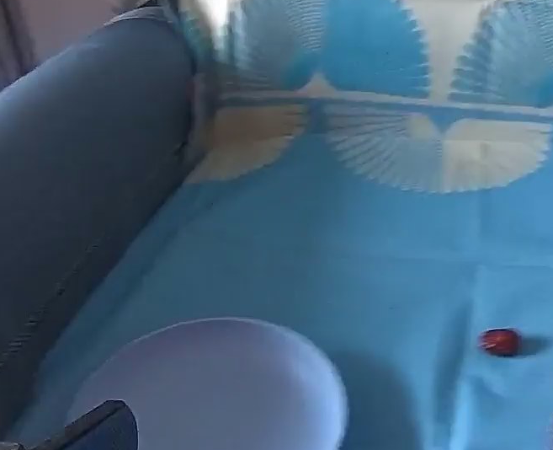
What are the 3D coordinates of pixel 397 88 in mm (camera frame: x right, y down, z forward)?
(146, -169, 751)

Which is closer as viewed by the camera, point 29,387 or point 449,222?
point 29,387

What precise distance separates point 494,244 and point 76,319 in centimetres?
39.4

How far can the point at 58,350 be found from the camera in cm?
52.2

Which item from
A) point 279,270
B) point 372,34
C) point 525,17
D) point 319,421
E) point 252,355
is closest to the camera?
point 319,421

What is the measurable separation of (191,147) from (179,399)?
39.2 cm

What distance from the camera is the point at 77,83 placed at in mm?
651

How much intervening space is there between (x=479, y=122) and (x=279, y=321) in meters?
0.373

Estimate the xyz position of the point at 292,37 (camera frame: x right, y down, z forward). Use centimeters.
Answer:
(1.7, -23.1, 75.5)

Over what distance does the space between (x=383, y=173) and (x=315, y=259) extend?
159mm

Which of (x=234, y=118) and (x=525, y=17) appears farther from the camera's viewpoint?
(x=234, y=118)

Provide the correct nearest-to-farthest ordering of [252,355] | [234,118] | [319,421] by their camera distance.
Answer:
[319,421] < [252,355] < [234,118]

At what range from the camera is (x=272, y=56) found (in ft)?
2.527

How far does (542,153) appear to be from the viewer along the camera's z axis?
0.674 metres

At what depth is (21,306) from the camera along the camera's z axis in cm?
49.3

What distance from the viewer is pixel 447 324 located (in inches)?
19.52

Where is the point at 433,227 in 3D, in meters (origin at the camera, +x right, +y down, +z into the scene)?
(0.152, 0.002, 0.603)

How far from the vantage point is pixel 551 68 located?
0.683 m

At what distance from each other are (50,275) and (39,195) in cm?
7.3

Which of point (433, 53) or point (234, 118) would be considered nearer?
point (433, 53)

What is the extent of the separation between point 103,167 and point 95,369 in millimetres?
218

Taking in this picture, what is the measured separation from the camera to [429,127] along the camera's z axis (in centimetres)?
74.1

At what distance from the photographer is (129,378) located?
18.46 inches
